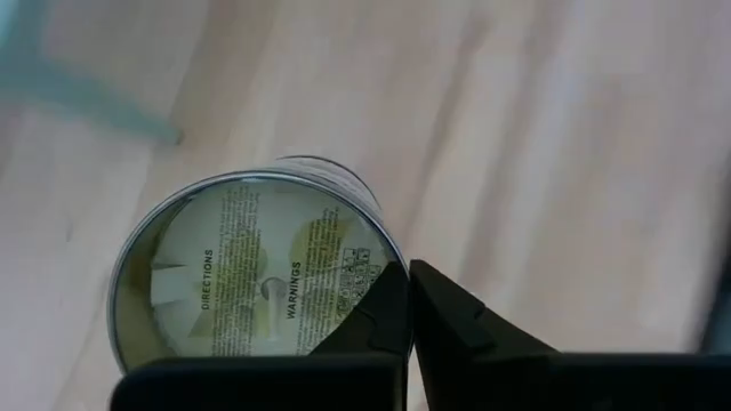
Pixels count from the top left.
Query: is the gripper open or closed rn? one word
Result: Closed
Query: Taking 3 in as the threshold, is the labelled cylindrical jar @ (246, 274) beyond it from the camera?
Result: Yes
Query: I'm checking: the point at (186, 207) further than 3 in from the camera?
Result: Yes
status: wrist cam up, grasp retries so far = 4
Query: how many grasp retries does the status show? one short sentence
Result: The status shows 4 grasp retries.
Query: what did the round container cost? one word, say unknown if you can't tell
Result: Unknown
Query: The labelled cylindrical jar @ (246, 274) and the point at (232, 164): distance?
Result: Around 6 in.
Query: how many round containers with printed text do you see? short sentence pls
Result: There is one round container with printed text.
